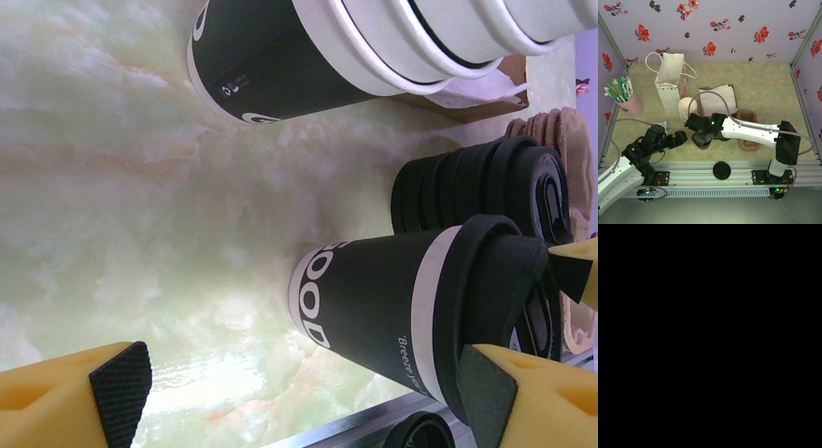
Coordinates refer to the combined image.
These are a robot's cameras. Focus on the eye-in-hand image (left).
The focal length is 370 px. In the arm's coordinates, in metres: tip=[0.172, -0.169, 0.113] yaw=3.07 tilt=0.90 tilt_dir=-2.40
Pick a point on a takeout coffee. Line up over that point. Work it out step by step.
Takeout coffee: pixel (374, 322)
Going straight down, the gripper lands at: (160, 299)
Gap right in the picture ≈ 0.068 m
Gap up in the picture ≈ -0.007 m
Picture right, in the arm's axes = (cos(yaw), sin(yaw)) = (cos(3.07), sin(3.07)) = (-0.997, 0.072)
Picture up, in the arm's axes = (-sin(yaw), cos(yaw)) = (-0.072, -0.997)
Move = gap right × picture right + gap up × picture up = 0.068 × (-0.997, 0.072) + (-0.007) × (-0.072, -0.997) = (-0.067, 0.012) m
New position = tip + move = (0.172, -0.169) + (-0.067, 0.012) = (0.105, -0.157) m
Distance to move = √((-0.067)² + 0.012²) = 0.068 m
Already lined up (within 0.02 m)? 0.068 ≥ 0.02, so no
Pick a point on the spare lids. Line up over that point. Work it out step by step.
Spare lids: pixel (486, 187)
Going straight down, the gripper lands at: (160, 299)
Gap right in the picture ≈ 0.178 m
Gap up in the picture ≈ 0.067 m
Picture right, in the arm's axes = (cos(yaw), sin(yaw)) = (cos(3.07), sin(3.07)) = (-0.997, 0.072)
Picture up, in the arm's axes = (-sin(yaw), cos(yaw)) = (-0.072, -0.997)
Move = gap right × picture right + gap up × picture up = 0.178 × (-0.997, 0.072) + 0.067 × (-0.072, -0.997) = (-0.182, -0.054) m
New position = tip + move = (0.172, -0.169) + (-0.182, -0.054) = (-0.010, -0.223) m
Distance to move = √((-0.182)² + (-0.054)²) = 0.190 m
Already lined up (within 0.02 m)? 0.190 ≥ 0.02, so no
